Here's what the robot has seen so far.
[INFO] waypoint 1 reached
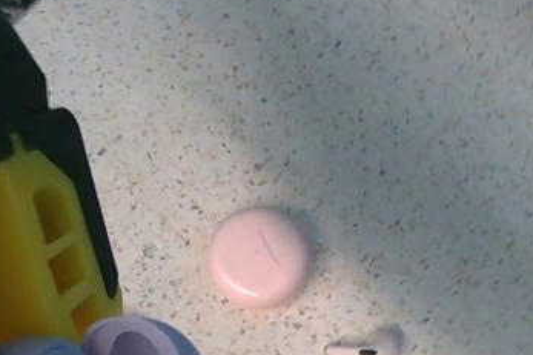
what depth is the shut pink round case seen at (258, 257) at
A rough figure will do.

28cm

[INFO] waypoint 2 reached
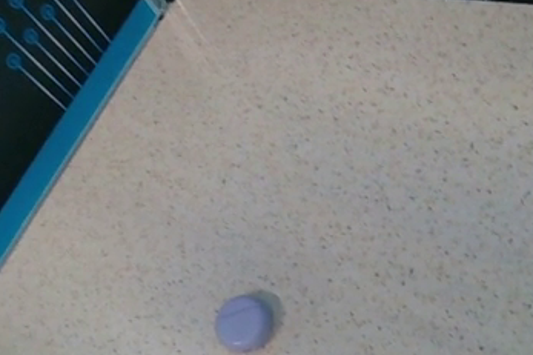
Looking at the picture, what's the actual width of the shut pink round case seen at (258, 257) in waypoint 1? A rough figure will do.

5cm

